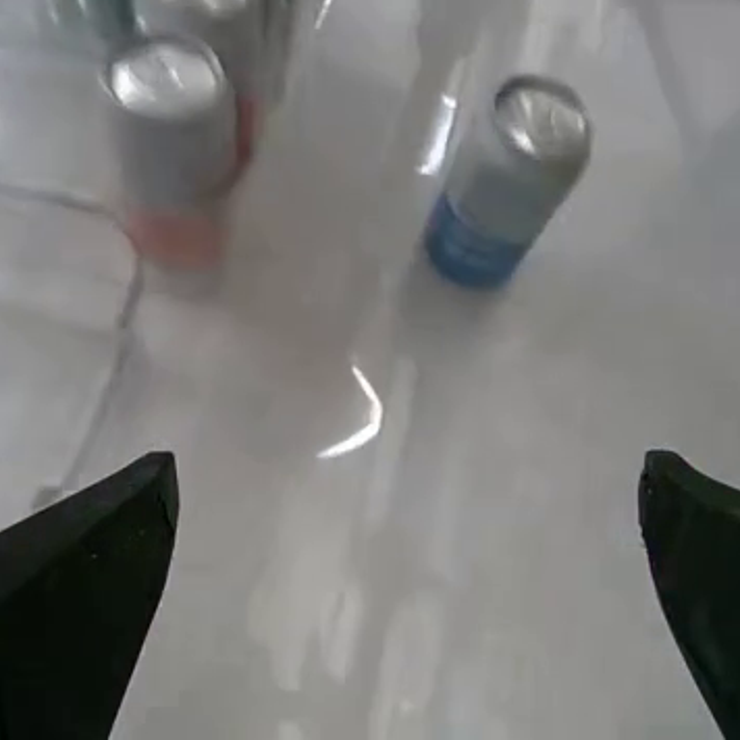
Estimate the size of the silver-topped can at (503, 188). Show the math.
True size ~ 12.7 cm
Endpoints: (452, 280), (562, 84)
Apparent size = sqrt((562 - 452)**2 + (280 - 84)**2) = 225 px
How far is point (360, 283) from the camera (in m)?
0.433
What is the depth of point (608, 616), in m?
0.373
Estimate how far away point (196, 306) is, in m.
0.409
